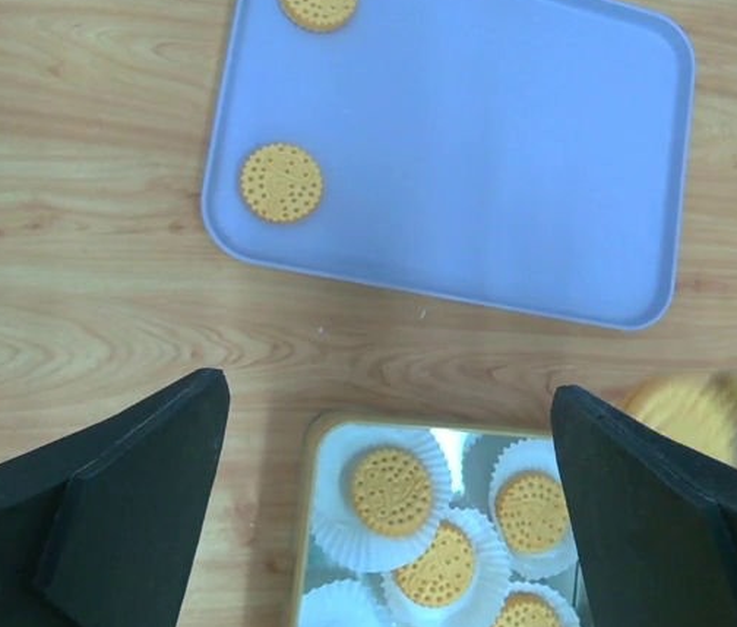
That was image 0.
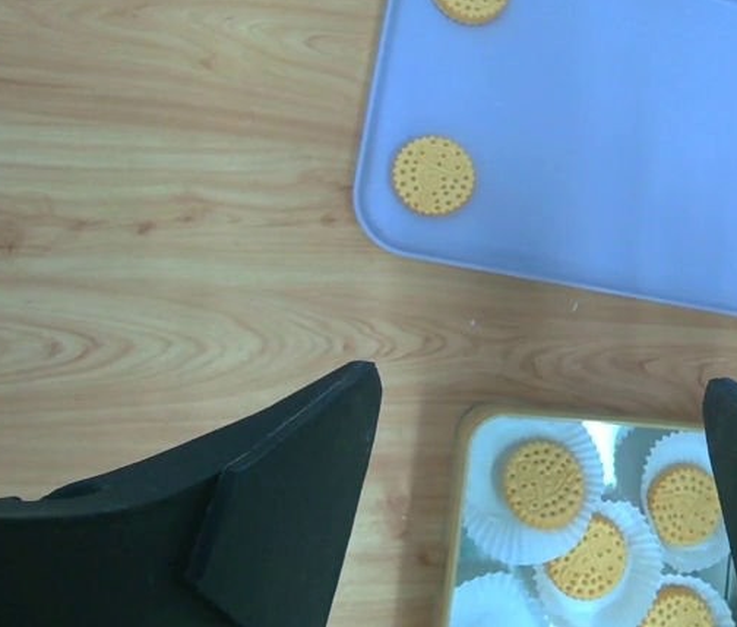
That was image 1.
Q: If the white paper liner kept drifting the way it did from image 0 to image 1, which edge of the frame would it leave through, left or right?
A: Right
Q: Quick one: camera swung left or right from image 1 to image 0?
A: Right
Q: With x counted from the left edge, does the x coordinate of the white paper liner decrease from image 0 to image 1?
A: No
